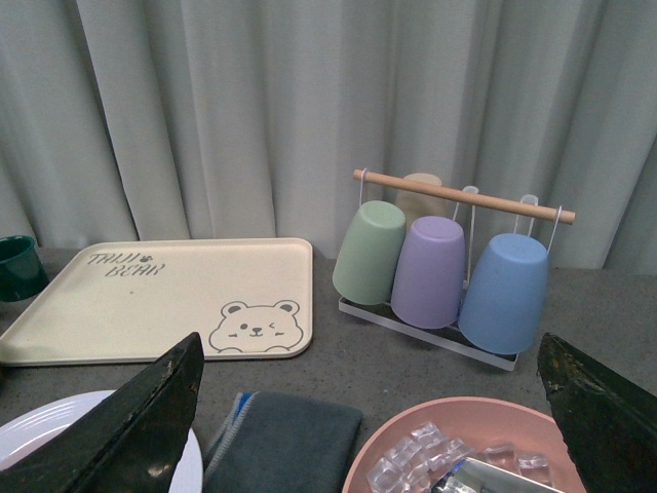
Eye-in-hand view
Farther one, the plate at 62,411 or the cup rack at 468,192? cup rack
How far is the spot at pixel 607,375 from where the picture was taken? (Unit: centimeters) 8
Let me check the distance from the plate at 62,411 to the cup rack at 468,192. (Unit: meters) 0.48
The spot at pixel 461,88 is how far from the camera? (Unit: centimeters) 54
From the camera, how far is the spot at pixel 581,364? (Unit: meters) 0.09
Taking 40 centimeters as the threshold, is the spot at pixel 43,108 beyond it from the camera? yes
